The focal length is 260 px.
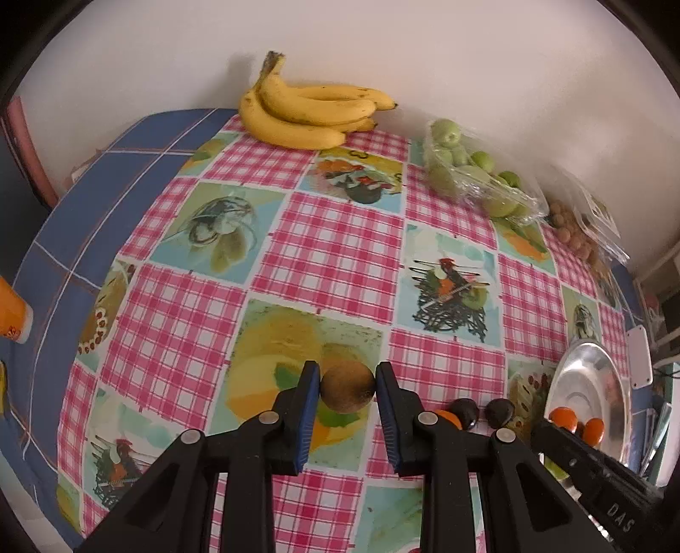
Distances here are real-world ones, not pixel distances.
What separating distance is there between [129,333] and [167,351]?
0.048m

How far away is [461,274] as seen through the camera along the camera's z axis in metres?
0.248

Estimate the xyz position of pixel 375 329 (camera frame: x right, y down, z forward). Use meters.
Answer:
(0.025, 0.024, 0.210)

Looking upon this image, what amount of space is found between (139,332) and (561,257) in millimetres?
540

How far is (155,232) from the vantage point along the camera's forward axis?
0.713 feet

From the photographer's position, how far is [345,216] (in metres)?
0.255

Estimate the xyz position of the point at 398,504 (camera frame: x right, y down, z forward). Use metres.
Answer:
(0.041, 0.155, 0.150)

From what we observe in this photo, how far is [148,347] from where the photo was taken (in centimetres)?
17.1

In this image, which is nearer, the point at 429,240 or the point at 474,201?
the point at 429,240

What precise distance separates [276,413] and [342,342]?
127 millimetres

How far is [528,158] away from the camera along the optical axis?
31.6 cm

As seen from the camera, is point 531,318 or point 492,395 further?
point 531,318

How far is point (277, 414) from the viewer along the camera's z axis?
0.075 metres

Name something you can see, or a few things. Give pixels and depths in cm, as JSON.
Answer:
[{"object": "kiwi", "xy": [347, 386], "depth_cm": 11.1}, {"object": "table", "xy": [332, 255], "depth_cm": 23.3}]

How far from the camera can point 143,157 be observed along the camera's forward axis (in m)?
0.270

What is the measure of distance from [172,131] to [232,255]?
324 millimetres

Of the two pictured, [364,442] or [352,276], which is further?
[352,276]

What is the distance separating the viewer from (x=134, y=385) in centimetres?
15.5
